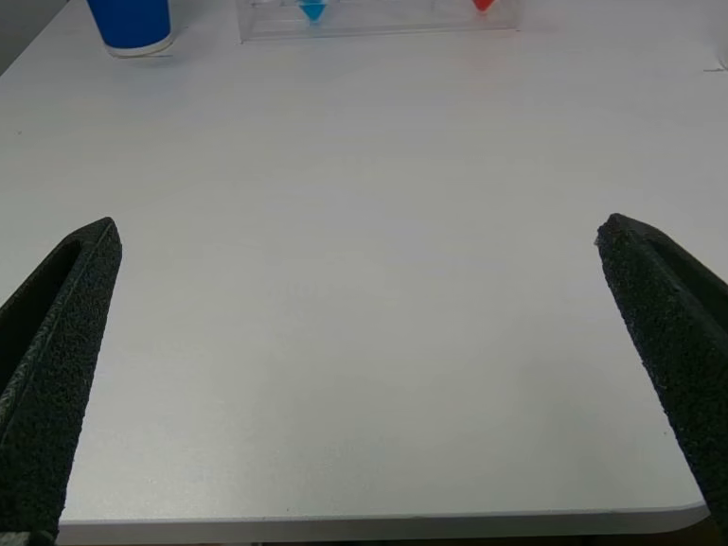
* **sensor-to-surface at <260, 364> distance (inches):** 10.3
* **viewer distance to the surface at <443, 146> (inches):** 15.2
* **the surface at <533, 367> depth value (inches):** 10.3
